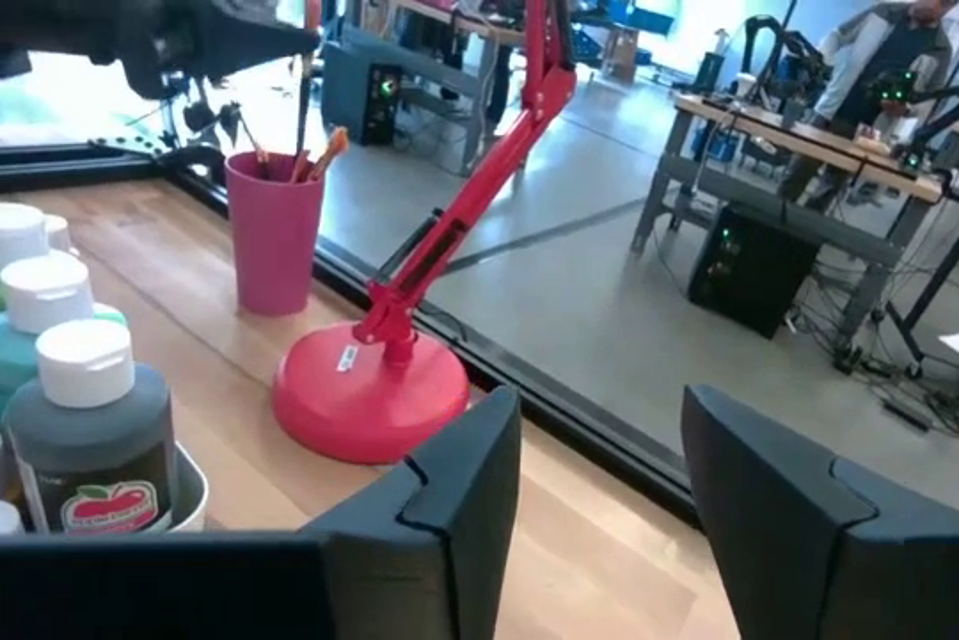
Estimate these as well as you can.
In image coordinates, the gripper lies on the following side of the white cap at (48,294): right.
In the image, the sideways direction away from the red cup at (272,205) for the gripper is right.
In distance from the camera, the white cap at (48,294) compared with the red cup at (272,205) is closer.
